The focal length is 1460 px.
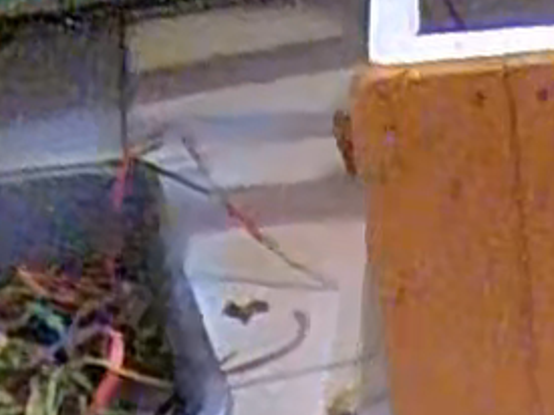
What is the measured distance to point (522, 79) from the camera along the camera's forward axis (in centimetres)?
86.1

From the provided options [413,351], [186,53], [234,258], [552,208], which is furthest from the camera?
[186,53]

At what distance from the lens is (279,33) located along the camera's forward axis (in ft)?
5.36

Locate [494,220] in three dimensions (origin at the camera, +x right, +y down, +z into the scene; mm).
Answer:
(140, 9, 934)

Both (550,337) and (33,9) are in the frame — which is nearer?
(550,337)

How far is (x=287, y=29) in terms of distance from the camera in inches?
64.03

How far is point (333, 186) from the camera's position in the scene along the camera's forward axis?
1312 mm

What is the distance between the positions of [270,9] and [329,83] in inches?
4.72

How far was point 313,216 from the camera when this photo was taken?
1281 millimetres

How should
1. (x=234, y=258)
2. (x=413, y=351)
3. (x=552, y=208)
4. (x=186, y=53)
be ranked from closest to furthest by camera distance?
1. (x=552, y=208)
2. (x=413, y=351)
3. (x=234, y=258)
4. (x=186, y=53)

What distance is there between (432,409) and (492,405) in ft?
0.15

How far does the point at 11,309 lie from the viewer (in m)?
1.21

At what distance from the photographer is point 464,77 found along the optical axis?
0.87 meters

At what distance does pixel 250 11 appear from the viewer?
1.61 m

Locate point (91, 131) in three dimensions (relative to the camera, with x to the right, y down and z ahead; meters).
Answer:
(-0.215, -0.089, 1.736)

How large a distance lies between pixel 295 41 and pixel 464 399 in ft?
2.37

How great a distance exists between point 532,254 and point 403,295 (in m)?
0.10

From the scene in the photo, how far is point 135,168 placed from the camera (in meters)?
1.23

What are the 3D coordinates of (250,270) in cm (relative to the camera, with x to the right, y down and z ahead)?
(-2.1, 5.2, 122.8)

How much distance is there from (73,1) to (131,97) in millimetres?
132

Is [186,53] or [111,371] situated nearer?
[111,371]

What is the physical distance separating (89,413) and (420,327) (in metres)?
0.23
